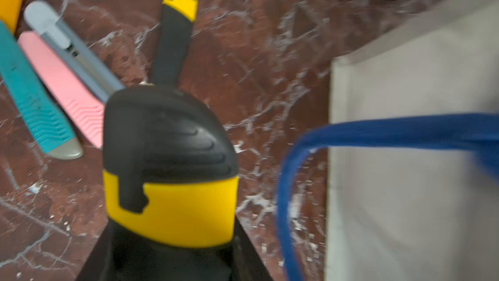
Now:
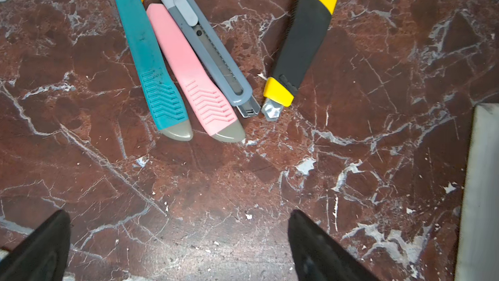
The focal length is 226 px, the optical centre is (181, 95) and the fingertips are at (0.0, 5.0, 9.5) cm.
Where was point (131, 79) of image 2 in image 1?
[12, 108]
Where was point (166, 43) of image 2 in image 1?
[42, 68]
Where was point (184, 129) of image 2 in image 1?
[71, 148]
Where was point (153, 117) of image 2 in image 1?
[37, 142]
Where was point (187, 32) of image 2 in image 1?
[62, 54]
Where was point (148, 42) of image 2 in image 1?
[21, 71]
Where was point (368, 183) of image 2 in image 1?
[249, 159]
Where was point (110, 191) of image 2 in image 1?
[5, 226]
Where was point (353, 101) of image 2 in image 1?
[227, 91]
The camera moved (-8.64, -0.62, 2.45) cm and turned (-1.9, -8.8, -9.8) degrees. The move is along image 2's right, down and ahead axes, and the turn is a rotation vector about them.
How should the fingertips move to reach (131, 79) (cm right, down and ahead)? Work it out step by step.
Same point in image 1: (12, 108)
Lens distortion: small
Corrected for the turn = (12, 108) rotated by (1.9, 8.8, 9.8) degrees = (62, 76)
Shift in x = 62 - 131 = -69 px
Pixels from centre = 62 - 181 = -119 px
Depth = (focal length · move right - pixels from centre · move ahead) / shift = (226 · (-8.64) - (-119) · 2.45) / (-69) = (-1952.64 - (-291.55)) / (-69) = -1661.09 / (-69) = 24.1 cm
Right of the camera = (x - centre x) · depth / focal length = (131 - 181) · 24.1 / 226 = -5.3 cm
Down from the camera = (y - centre y) · depth / focal length = (79 - 95) · 24.1 / 226 = -1.7 cm
Offset = (right, down, depth) - fingertips = (-5.3, -1.7, 24.1) - (0.0, 5.0, 9.5) = (-5.3, -6.7, 14.6) cm
If I closed now, would that point be between the fingertips? no
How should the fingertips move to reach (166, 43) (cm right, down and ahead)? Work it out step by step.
Same point in image 1: (42, 68)
Lens distortion: small
Corrected for the turn = (42, 68) rotated by (1.9, 8.8, 9.8) degrees = (92, 44)
Shift in x = 92 - 166 = -74 px
Pixels from centre = 92 - 181 = -89 px
Depth = (focal length · move right - pixels from centre · move ahead) / shift = (226 · (-8.64) - (-89) · 2.45) / (-74) = (-1952.64 - (-218.05)) / (-74) = -1734.59 / (-74) = 23.4 cm
Right of the camera ≈ -1.6 cm
Down from the camera ≈ -5.1 cm
Offset = (right, down, depth) - fingertips = (-1.6, -5.1, 23.4) - (0.0, 5.0, 9.5) = (-1.6, -10.1, 13.9) cm
If I closed now, would that point be between the fingertips? no
